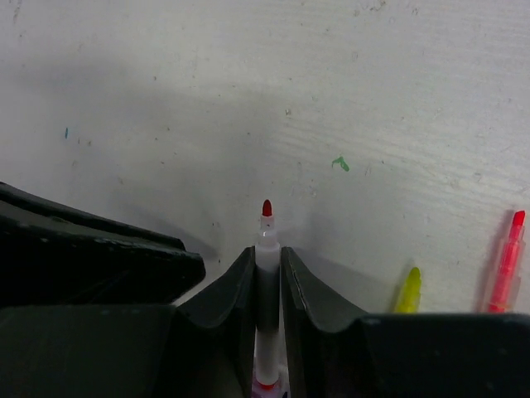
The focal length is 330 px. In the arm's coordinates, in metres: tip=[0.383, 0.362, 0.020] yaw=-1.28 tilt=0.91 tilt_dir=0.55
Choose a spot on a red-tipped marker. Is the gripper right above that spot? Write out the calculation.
Red-tipped marker: at (266, 203)
Going straight down, the gripper lands at: (271, 242)
Error right in the image ≈ 0.001 m
Error up in the image ≈ 0.017 m
Image right, in the arm's axes = (cos(yaw), sin(yaw)) = (cos(-1.28), sin(-1.28)) = (0.287, -0.958)
Image up, in the arm's axes = (-sin(yaw), cos(yaw)) = (0.958, 0.287)
Move = error right * image right + error up * image up = 0.001 * (0.287, -0.958) + 0.017 * (0.958, 0.287) = (0.017, 0.004) m
Goal = tip + move = (0.383, 0.362) + (0.017, 0.004) = (0.400, 0.366) m
Distance to move = sqrt(0.017^2 + 0.004^2) = 0.017 m
Lined up (within 0.02 m)? 0.017 < 0.02, so yes
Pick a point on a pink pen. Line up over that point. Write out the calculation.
Pink pen: at (505, 279)
Going straight down, the gripper lands at: (271, 242)
Error right in the image ≈ 0.094 m
Error up in the image ≈ -0.010 m
Image right, in the arm's axes = (cos(yaw), sin(yaw)) = (cos(-1.28), sin(-1.28)) = (0.287, -0.958)
Image up, in the arm's axes = (-sin(yaw), cos(yaw)) = (0.958, 0.287)
Move = error right * image right + error up * image up = 0.094 * (0.287, -0.958) + (-0.010) * (0.958, 0.287) = (0.017, -0.093) m
Goal = tip + move = (0.383, 0.362) + (0.017, -0.093) = (0.400, 0.269) m
Distance to move = sqrt(0.017^2 + (-0.093)^2) = 0.095 m
Lined up before moving (within 0.02 m)? 0.095 >= 0.02, so no
